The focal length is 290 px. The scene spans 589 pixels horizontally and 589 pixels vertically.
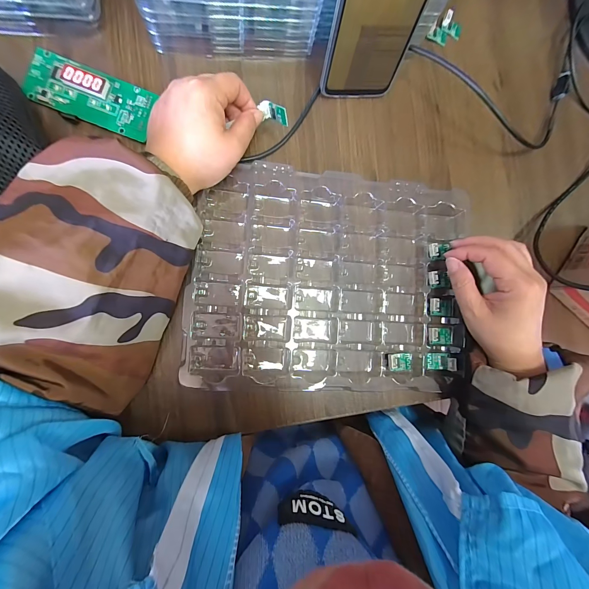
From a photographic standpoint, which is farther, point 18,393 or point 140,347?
point 140,347

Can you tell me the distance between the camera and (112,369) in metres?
0.22

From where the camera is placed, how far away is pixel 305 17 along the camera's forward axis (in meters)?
0.27

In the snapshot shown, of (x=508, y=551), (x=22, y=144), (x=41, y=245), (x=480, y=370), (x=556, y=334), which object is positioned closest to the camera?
(x=508, y=551)

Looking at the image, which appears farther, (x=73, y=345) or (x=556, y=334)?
(x=556, y=334)

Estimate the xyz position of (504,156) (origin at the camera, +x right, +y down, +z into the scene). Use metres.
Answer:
(0.244, -0.160, 0.336)

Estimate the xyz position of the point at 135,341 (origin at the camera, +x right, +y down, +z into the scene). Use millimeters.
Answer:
(-124, 37, 225)

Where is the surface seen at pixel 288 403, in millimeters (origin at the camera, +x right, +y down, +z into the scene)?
(-6, 105, 279)

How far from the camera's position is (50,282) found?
18.2cm

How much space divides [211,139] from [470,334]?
0.968 feet

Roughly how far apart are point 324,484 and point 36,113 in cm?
39.2

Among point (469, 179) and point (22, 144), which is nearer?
point (22, 144)

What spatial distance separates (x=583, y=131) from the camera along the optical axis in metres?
0.35

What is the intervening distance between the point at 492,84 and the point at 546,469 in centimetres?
40.9

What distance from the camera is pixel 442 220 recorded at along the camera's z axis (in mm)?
315

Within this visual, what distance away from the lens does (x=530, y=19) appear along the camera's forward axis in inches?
13.60

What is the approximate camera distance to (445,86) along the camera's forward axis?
32.9 centimetres

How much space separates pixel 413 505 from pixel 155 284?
238 millimetres

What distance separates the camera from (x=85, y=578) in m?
0.13

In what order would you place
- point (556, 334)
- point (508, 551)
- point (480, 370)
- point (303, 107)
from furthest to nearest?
point (556, 334) → point (303, 107) → point (480, 370) → point (508, 551)

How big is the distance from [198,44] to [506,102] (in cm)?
34.3

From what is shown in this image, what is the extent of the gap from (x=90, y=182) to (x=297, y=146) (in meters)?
0.19

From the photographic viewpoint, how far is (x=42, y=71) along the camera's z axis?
251 mm
